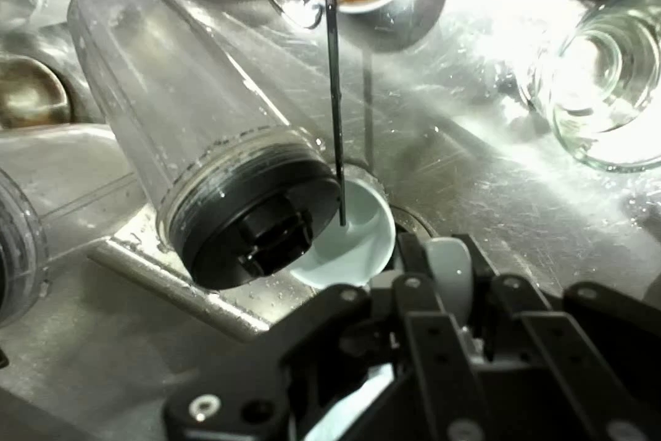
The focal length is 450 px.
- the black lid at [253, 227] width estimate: 9.0 cm
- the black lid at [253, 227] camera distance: 21.6 cm
